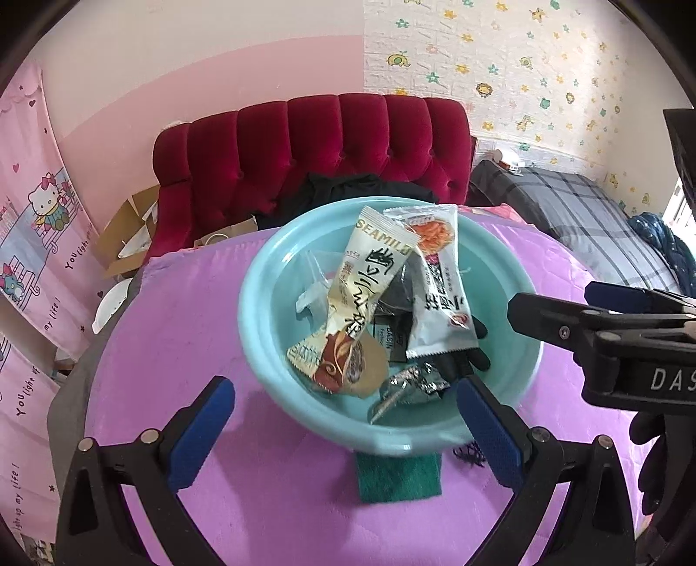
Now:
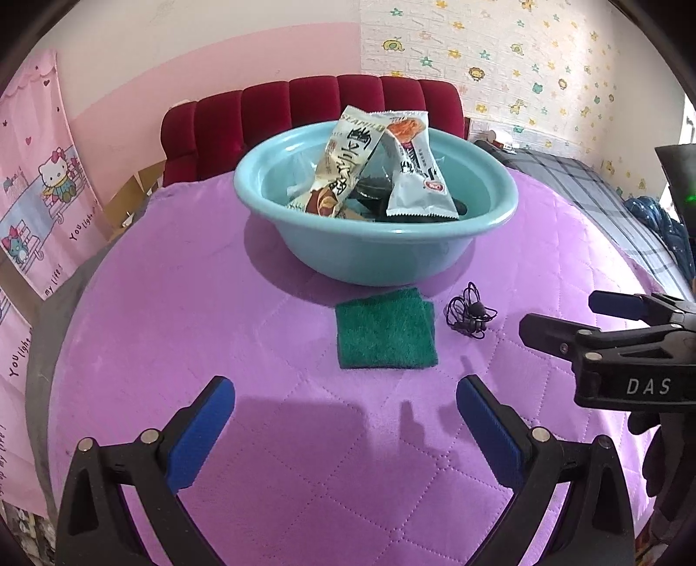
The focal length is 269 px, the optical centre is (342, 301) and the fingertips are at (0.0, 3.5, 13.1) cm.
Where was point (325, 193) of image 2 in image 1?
[342, 339]
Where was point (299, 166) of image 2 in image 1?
[308, 270]
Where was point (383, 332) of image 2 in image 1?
[397, 475]
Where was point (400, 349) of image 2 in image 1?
[411, 488]
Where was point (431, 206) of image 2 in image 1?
[453, 340]
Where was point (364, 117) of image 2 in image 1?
[386, 226]
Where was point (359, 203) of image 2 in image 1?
[376, 326]
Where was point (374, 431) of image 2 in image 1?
[387, 546]
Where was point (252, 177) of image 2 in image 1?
[256, 314]
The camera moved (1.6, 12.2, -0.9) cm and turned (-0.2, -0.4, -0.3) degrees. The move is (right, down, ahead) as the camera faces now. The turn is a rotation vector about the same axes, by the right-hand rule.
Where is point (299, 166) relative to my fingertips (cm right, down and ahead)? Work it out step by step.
In image 1: (308, 270)
Lens distortion: too large to triangulate
Estimated depth ~ 29.1 cm
Right of the camera ~ -5.1 cm
Down from the camera ~ -16.2 cm
From the fingertips = (right, down, depth) - fingertips = (-5.1, -16.2, 29.1) - (0.0, 3.5, 13.1) = (-5.1, -19.7, 16.0) cm
Between the fingers? no
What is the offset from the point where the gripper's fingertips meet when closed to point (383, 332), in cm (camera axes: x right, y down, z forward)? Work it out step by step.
In image 1: (397, 475)
Lens distortion: too large to triangulate
Estimated depth ~ 19.9 cm
Right of the camera = (x - centre x) * depth / focal length = (383 - 342) * 19.9 / 269 = 3.0 cm
Down from the camera = (y - centre y) * depth / focal length = (332 - 301) * 19.9 / 269 = 2.3 cm
From the fingertips = (right, down, depth) - fingertips = (3.0, 2.3, 19.9) - (0.0, 3.5, 13.1) = (3.0, -1.2, 6.8) cm
Between the fingers? no
